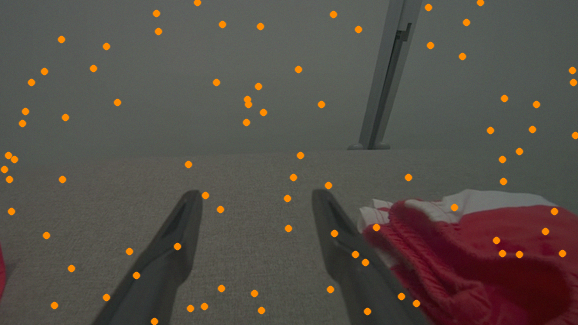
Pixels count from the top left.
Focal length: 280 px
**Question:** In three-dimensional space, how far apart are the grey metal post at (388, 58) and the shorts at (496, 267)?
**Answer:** roughly 56.6 cm

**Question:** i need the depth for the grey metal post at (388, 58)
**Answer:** roughly 62.6 cm

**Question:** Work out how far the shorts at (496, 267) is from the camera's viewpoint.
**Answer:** roughly 14.3 cm

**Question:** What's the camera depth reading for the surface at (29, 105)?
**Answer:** roughly 53.2 cm

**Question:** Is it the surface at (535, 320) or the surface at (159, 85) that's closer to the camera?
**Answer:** the surface at (535, 320)

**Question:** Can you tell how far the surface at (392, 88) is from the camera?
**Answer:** roughly 66.7 cm

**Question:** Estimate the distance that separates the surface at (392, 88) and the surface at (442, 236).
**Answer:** roughly 56.4 cm

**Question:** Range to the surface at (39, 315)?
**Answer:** roughly 14.8 cm

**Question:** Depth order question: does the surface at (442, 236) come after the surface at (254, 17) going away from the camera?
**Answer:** no

